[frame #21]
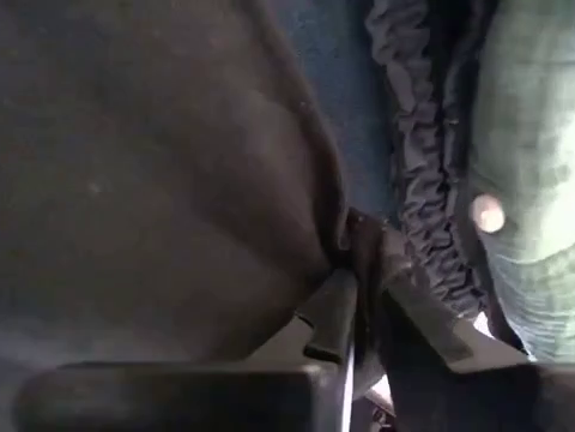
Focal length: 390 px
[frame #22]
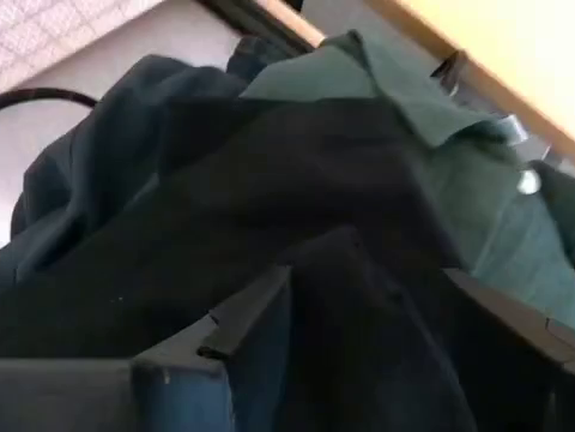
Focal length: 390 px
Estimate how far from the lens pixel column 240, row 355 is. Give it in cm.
6.5 centimeters.
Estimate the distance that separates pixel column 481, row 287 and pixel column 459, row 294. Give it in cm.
0.5 centimeters.
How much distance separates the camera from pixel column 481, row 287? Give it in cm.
8.5 centimeters.
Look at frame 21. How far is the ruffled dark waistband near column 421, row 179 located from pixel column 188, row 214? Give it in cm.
7.7 centimeters.
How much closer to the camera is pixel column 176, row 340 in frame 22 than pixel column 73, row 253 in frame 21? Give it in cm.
3.5 centimeters.
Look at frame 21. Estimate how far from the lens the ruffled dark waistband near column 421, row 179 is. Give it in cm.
13.1 centimeters.
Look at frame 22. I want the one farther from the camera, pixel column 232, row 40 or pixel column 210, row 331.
Pixel column 232, row 40.
